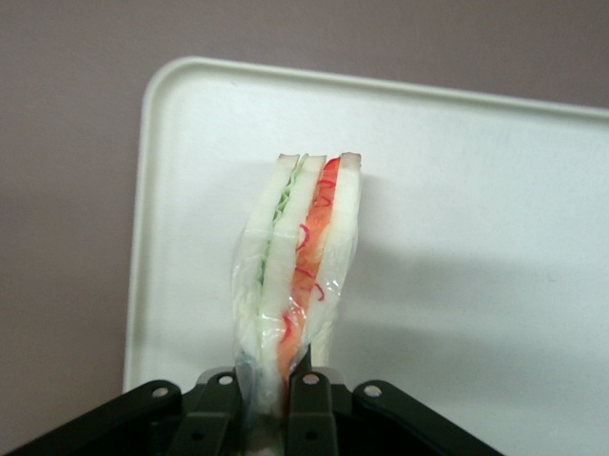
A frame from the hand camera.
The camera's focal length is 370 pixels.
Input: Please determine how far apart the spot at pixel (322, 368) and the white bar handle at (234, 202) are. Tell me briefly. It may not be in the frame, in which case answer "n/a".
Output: n/a
Input: Give a pixel on a cream tray, and its distance along the optical axis in cm. It may not be in the frame, in which case answer "n/a".
Output: (476, 190), 24.2 cm
